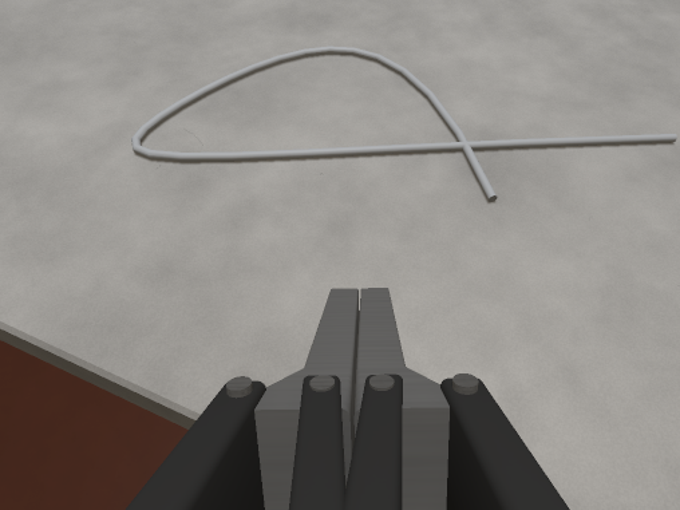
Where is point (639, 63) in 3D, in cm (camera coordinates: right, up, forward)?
(19.1, 12.2, 28.6)

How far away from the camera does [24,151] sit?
0.24 meters

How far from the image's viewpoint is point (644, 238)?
0.20 m

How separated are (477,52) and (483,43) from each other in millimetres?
13

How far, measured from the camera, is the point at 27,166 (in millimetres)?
236

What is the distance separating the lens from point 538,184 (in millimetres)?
224

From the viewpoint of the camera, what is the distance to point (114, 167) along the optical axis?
235 mm

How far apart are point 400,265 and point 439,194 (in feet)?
0.15

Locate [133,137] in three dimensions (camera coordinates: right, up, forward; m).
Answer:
(-0.104, 0.060, 0.242)

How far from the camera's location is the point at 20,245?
8.16 inches

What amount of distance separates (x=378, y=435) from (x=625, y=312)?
0.15 meters

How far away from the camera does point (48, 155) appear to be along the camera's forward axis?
0.790 ft

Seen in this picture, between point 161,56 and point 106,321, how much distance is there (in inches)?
7.29

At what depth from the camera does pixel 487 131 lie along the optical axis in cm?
24.8

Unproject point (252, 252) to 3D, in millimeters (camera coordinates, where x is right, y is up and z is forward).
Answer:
(-37, 1, 203)

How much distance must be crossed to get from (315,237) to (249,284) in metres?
0.04

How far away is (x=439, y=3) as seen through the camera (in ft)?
1.10

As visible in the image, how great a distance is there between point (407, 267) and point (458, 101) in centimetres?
12.3
